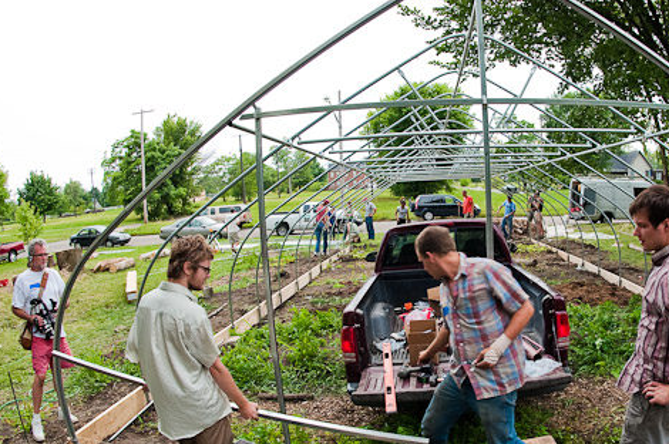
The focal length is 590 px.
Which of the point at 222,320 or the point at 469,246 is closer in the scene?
the point at 469,246

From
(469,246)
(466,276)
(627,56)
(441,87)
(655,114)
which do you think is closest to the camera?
(466,276)

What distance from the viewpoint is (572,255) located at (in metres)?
15.1

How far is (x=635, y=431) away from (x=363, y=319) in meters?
2.65

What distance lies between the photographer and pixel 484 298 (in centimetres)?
348

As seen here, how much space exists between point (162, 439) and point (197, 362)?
2.34 meters

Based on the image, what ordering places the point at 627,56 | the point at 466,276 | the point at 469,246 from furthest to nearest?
the point at 627,56 > the point at 469,246 > the point at 466,276

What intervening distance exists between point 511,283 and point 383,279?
11.5 feet

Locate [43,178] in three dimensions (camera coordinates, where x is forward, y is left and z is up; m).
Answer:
(82.88, 36.44, 5.27)

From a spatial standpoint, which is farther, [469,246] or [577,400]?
[469,246]

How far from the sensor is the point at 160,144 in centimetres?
5966

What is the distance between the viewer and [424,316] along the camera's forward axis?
610 cm

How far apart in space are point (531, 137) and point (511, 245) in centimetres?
526

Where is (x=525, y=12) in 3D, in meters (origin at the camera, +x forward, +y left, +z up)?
(13.89, -4.57, 4.98)

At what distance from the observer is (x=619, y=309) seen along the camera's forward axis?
8.57 meters

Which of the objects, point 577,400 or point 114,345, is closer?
point 577,400

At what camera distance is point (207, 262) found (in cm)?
360

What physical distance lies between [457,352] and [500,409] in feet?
1.41

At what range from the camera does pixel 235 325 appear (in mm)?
9055

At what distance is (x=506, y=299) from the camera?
11.4ft

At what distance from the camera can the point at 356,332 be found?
506cm

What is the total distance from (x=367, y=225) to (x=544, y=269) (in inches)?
367

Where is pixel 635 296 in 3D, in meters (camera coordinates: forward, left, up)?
(8.81, -4.77, -1.18)
